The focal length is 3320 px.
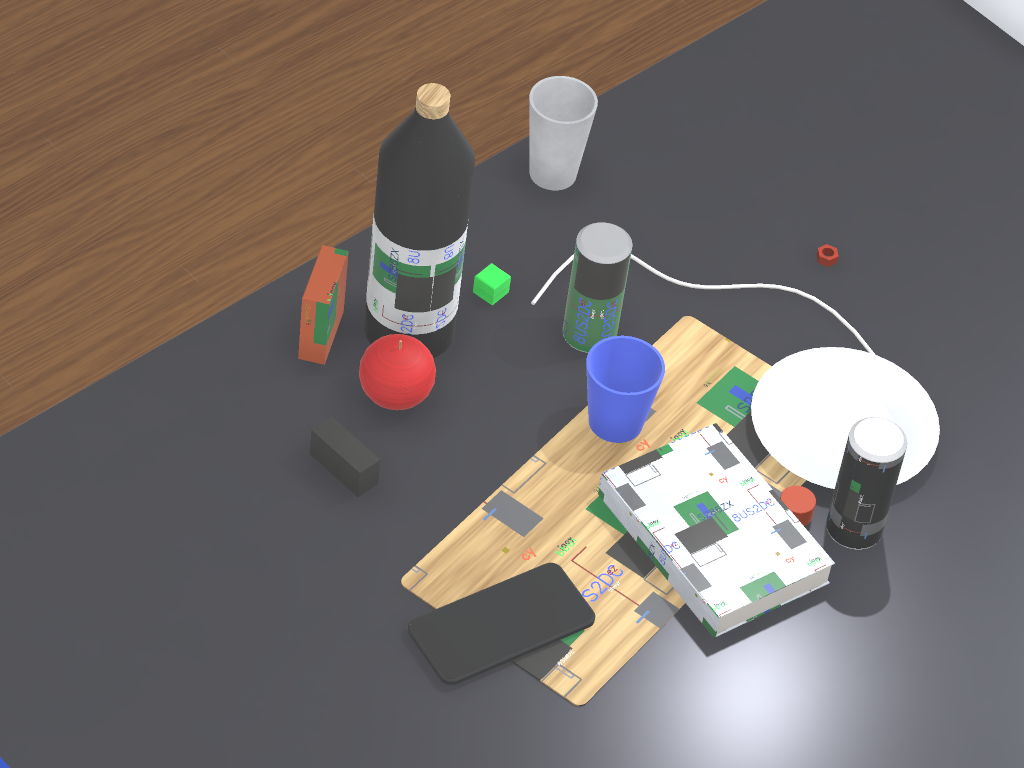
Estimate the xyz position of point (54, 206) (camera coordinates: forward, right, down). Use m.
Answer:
(4.086, -0.564, -0.219)

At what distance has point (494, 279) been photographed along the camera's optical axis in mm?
3213

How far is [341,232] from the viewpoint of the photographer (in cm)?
410.2

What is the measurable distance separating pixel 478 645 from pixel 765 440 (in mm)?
368

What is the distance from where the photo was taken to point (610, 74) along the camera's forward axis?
4335 mm

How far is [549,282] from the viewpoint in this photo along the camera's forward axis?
3.247 m

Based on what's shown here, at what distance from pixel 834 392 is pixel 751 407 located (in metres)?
0.094

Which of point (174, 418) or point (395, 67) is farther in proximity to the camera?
point (395, 67)

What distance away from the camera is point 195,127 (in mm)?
4200

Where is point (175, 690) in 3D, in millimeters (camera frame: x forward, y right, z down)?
(2888, -293, 267)

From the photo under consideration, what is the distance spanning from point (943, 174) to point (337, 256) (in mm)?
674

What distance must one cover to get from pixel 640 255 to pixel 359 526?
0.453 m

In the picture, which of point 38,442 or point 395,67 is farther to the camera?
point 395,67

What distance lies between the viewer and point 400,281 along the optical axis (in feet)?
10.122

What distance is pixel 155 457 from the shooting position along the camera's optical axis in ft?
10.037

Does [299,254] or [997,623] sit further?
[299,254]

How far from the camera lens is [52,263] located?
4.023 metres
